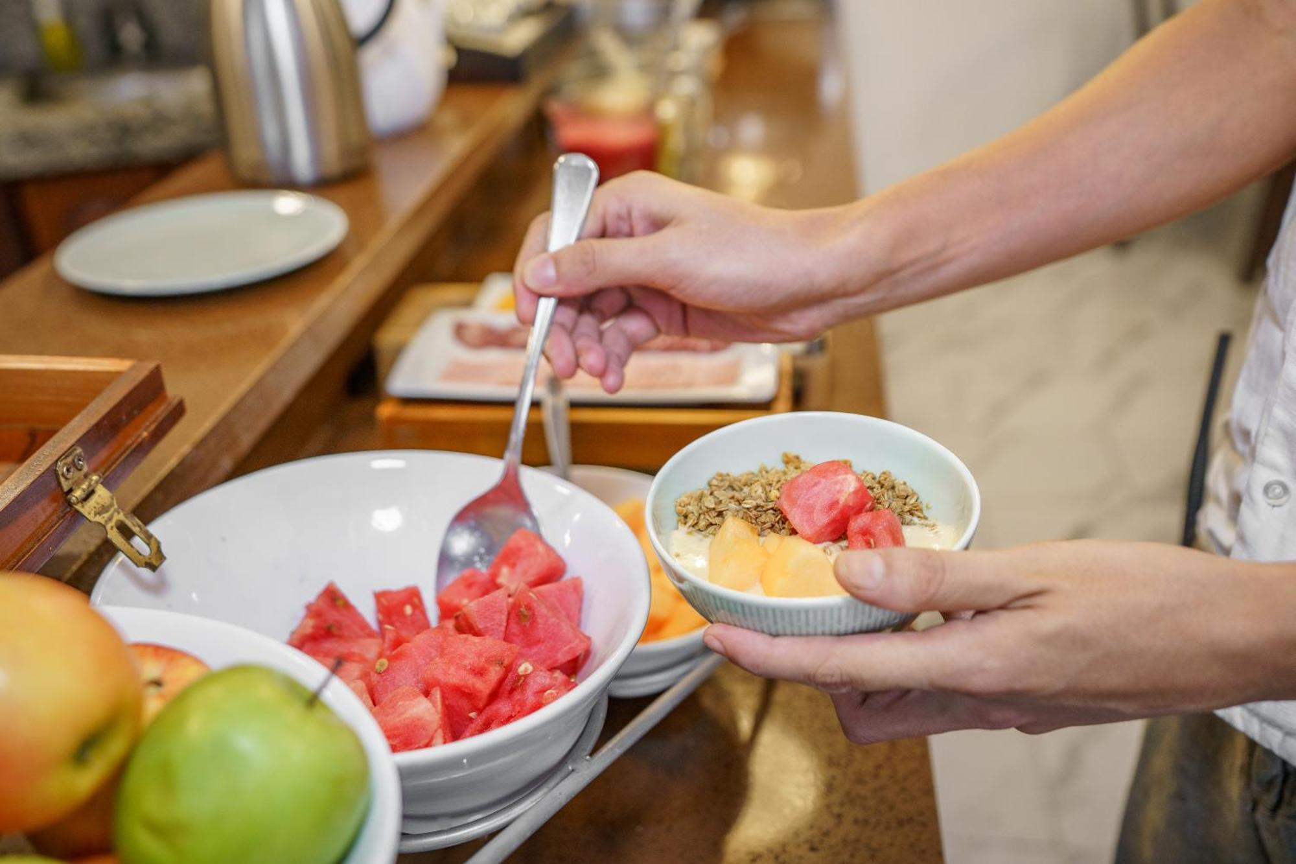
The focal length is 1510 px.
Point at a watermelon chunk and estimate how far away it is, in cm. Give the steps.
Location: (520, 697)
Endpoints: (464, 732), (560, 673)
Size in the image = sqrt((560 - 464)**2 + (732 - 673)**2) = 113 px
Real size ~ 4.6 cm
Distance from the camera = focal length * real size / size in the image = 1510 * 4.6 / 113 = 61.5 cm
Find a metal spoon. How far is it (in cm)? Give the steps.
Location: (507, 492)
Endpoints: (440, 589), (584, 157)
Size in the image = sqrt((584 - 440)**2 + (589 - 157)**2) = 455 px
Real size ~ 21.7 cm
Distance from the camera = focal length * real size / size in the image = 1510 * 21.7 / 455 = 72.0 cm
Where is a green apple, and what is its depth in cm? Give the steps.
Location: (242, 777)
Endpoints: (118, 798), (364, 756)
Size in the image = sqrt((364 - 118)**2 + (798 - 756)**2) = 250 px
Real size ~ 7.7 cm
Distance from the camera = focal length * real size / size in the image = 1510 * 7.7 / 250 = 46.5 cm
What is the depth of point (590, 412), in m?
0.91
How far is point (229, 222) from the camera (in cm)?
105.3
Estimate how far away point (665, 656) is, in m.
0.69
